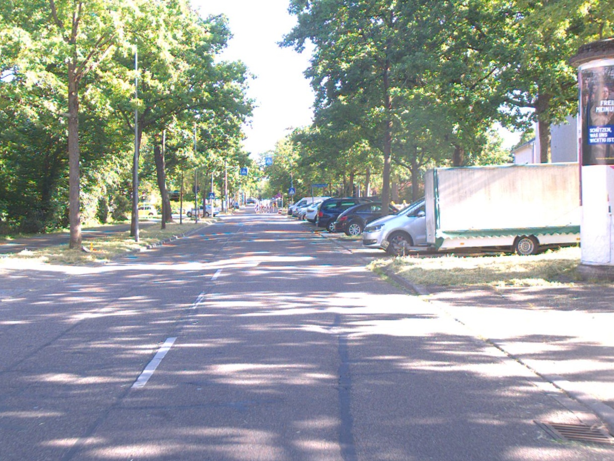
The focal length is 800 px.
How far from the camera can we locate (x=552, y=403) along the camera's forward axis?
6.55 meters

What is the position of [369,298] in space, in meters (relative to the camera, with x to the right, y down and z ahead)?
(1.04, 1.07, 13.33)

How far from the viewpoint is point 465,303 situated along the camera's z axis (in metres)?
12.7

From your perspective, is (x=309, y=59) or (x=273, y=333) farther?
(x=309, y=59)

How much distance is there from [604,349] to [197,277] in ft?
35.9

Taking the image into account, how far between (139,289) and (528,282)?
24.3 ft

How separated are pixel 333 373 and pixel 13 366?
3310mm

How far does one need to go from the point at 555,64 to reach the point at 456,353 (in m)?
17.2

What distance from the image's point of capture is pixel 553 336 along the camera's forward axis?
964cm

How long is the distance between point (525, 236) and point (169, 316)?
1155cm

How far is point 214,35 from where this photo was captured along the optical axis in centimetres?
3679

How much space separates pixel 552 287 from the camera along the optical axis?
45.2ft

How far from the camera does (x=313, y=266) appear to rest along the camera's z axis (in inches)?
801

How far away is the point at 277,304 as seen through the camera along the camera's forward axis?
489 inches

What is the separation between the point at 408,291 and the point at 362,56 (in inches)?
707

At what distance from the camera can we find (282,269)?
63.1 ft

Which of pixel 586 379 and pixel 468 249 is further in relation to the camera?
pixel 468 249

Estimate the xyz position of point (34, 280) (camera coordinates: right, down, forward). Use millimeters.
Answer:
(-6258, 1108, 18321)

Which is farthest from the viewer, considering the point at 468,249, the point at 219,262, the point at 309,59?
the point at 309,59

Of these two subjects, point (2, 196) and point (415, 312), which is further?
point (2, 196)

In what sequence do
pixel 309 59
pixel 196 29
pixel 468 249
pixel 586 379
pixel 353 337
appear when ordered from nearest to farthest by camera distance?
pixel 586 379 → pixel 353 337 → pixel 468 249 → pixel 196 29 → pixel 309 59

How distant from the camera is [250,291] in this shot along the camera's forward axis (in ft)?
47.6

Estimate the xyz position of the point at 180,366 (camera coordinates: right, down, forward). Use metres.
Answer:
(-1.24, 1.27, 7.86)
